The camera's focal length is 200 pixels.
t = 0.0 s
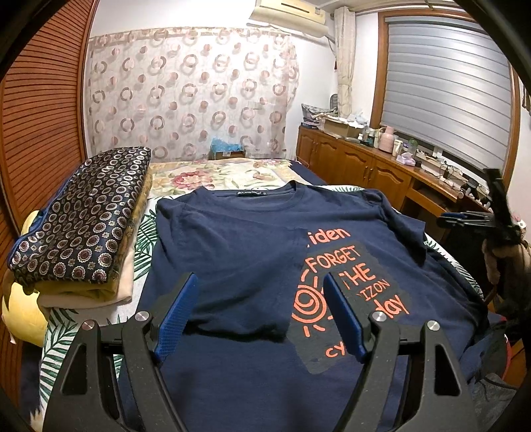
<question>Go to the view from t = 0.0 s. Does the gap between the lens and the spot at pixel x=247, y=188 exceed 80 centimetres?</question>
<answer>Yes.</answer>
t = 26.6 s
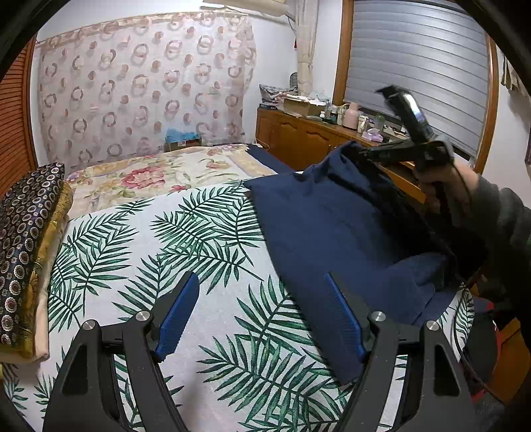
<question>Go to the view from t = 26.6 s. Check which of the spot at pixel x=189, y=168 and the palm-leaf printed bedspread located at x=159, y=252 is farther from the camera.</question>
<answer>The spot at pixel x=189, y=168.</answer>
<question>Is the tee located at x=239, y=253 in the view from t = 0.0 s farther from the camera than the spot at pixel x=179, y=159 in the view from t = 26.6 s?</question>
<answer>No.</answer>
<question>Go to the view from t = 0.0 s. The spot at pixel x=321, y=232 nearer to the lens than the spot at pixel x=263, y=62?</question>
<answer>Yes.</answer>
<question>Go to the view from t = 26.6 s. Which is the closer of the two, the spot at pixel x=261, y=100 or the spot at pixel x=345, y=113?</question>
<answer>The spot at pixel x=345, y=113.</answer>
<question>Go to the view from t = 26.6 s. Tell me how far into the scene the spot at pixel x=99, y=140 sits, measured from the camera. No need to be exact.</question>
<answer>136 centimetres.</answer>
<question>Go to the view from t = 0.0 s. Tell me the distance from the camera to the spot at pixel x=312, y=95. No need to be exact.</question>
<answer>208 centimetres.</answer>
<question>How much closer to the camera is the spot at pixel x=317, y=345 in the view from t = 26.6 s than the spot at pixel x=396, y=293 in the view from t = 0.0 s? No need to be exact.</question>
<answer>6 centimetres.</answer>
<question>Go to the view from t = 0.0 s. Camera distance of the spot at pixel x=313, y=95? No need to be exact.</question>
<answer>208 centimetres.</answer>
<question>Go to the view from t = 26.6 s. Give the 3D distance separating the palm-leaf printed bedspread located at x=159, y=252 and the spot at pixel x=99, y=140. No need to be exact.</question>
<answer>197 centimetres.</answer>
